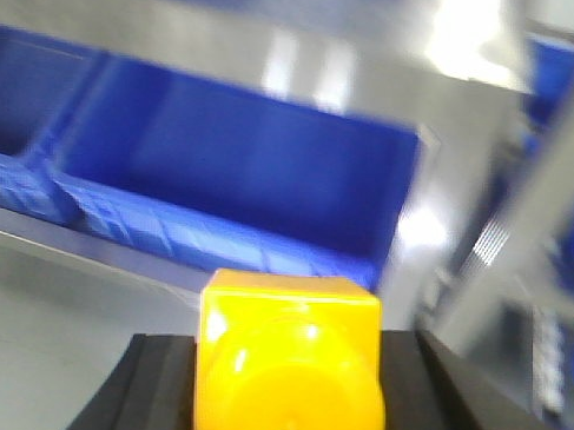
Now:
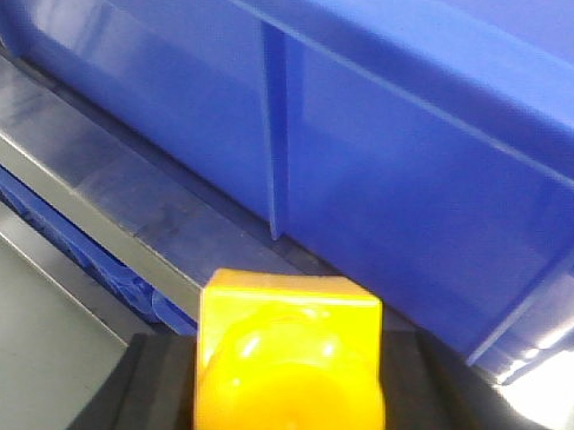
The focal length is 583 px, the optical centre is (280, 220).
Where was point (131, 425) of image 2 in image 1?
on the gripper
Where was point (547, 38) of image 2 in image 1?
out of view
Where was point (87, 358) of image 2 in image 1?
[5, 320]
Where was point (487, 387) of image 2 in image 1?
on the gripper
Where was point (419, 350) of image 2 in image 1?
on the gripper
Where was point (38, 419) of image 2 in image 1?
out of view
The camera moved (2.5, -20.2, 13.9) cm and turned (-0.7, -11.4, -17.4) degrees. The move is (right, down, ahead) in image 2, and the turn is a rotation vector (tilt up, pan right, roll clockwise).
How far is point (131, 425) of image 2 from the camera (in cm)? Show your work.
In image 1: it moves with the camera, so can't triangulate
Depth ≈ 8.5 cm
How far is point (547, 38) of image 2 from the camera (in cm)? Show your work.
In image 1: out of view, so can't triangulate
Depth ≈ 35.4 cm
